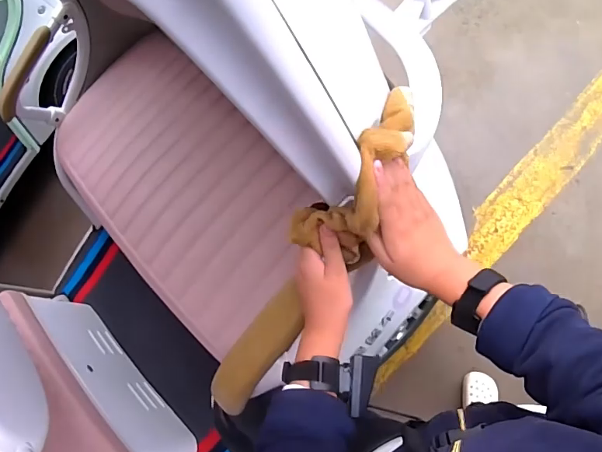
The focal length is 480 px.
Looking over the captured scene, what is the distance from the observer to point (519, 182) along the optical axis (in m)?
1.346

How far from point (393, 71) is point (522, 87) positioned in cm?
110.6

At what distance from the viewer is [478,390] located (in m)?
1.165

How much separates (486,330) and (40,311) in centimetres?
131.5

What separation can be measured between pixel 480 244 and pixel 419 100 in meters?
0.930

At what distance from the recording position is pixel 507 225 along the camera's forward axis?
132.5cm

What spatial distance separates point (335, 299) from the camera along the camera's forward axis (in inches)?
19.58

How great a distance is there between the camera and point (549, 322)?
1.173 ft

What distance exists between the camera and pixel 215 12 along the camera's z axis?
215 millimetres

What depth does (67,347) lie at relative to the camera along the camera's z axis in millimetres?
1151

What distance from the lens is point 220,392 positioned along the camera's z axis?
23.97 inches

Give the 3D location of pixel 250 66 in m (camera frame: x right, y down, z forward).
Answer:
(-0.031, -0.092, 0.265)

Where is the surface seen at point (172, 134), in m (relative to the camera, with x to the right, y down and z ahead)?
(-0.259, -0.188, 0.927)

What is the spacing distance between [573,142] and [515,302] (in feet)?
3.851

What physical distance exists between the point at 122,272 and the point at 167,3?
1400mm

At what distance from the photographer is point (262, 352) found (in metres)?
0.585

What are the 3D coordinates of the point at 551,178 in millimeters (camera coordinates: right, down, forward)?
(747, -170, 1309)
